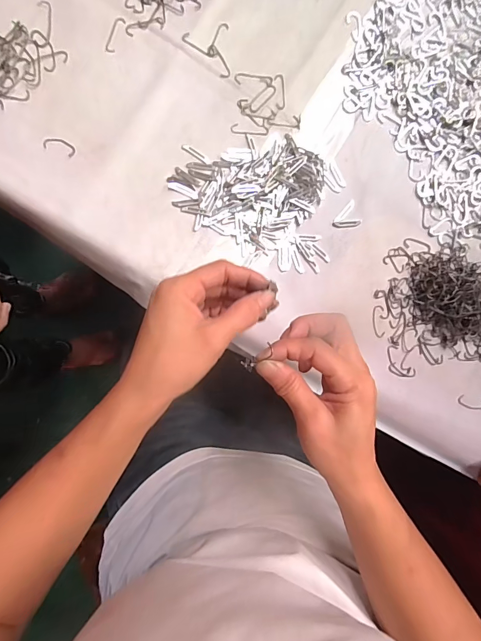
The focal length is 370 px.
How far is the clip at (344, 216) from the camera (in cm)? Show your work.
Edge pixels: (334, 227), (359, 218)
Actual size ≈ 3.2 cm
Apparent size = √((359 − 334)² + (227 − 218)²) = 27 px
Distance = focal length × actual size / apparent size = 370 × 3.2 / 27 = 43.9 cm
